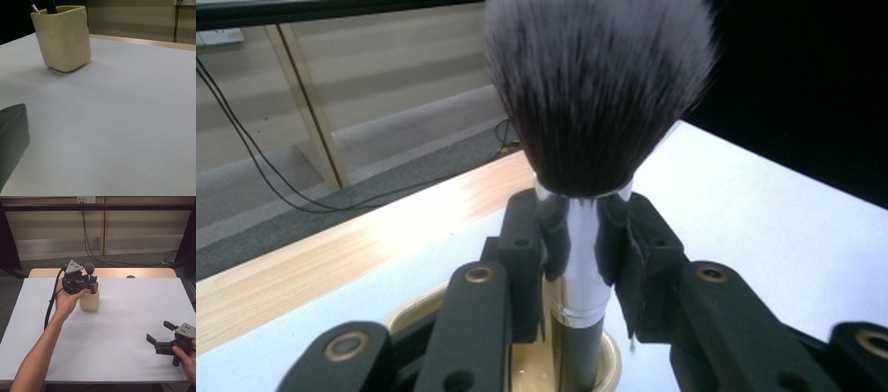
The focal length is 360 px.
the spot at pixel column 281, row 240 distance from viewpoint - 118 cm
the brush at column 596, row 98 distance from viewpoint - 6 cm
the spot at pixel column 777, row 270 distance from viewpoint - 32 cm
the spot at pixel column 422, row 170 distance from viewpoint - 154 cm
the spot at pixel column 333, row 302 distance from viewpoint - 27 cm
